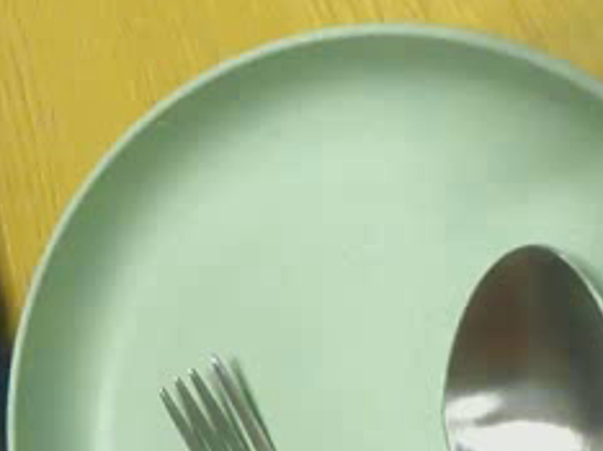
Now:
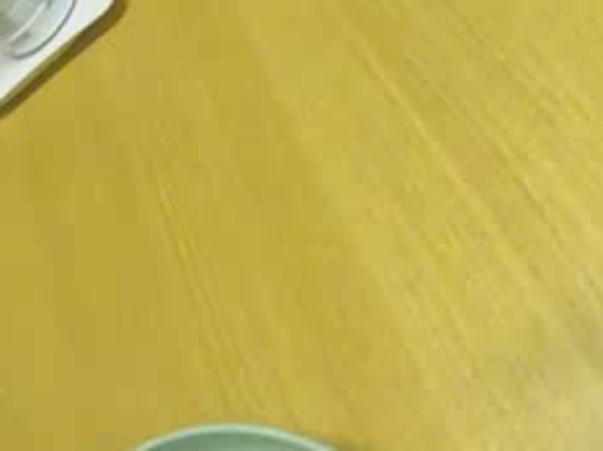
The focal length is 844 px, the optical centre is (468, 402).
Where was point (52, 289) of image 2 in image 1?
out of view
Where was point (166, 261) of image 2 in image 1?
out of view
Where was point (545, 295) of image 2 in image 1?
out of view
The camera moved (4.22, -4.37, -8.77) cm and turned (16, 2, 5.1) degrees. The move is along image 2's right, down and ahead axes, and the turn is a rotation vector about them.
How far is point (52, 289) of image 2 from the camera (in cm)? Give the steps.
Same point in image 1: out of view, so can't triangulate
Estimated depth ~ 35.9 cm
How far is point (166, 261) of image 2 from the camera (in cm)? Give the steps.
Same point in image 1: out of view, so can't triangulate
Estimated depth ~ 33.2 cm
